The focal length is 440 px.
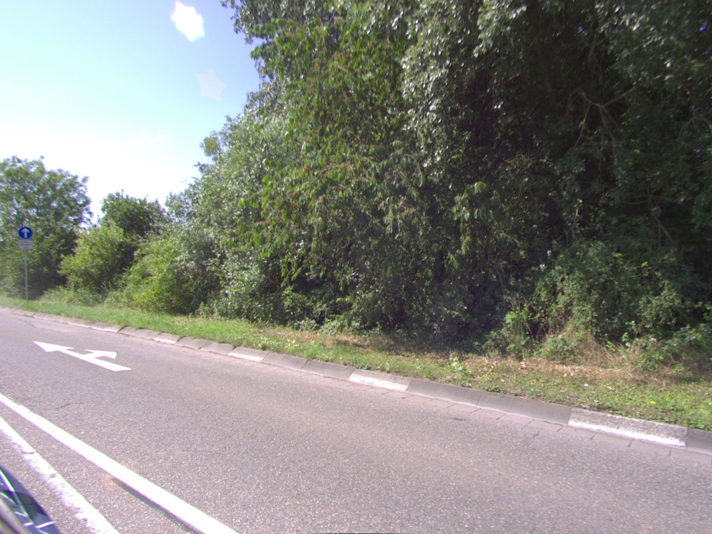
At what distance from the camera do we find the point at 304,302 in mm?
12578

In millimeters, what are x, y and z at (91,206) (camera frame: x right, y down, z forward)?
(-21090, -4704, 35647)

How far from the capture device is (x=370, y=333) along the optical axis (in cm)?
1189

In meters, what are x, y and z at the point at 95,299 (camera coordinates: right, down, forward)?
(-12.27, 1.47, 21.04)

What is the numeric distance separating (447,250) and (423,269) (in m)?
0.64

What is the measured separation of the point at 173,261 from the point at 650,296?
47.2 ft

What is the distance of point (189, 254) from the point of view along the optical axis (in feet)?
51.3

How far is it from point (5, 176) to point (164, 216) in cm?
1084

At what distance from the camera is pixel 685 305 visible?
7605 millimetres

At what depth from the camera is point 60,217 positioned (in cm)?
3325

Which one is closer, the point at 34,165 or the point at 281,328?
the point at 281,328

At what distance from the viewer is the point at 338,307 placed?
42.6 feet

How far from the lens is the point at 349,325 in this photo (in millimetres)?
9927

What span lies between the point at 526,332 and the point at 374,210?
12.3 feet

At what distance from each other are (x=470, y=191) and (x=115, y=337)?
29.1ft

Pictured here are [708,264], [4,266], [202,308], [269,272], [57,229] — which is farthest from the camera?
[4,266]

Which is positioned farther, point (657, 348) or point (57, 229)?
point (57, 229)

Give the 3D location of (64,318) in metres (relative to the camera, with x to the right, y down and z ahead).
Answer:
(-9.65, 1.67, 14.85)

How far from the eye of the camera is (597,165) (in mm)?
12059

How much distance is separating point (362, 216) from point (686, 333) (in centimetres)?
588

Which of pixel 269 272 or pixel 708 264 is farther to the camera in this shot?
pixel 269 272

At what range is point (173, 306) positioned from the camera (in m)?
16.1

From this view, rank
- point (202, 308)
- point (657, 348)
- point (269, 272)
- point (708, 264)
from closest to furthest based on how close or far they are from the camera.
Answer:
point (657, 348), point (708, 264), point (269, 272), point (202, 308)
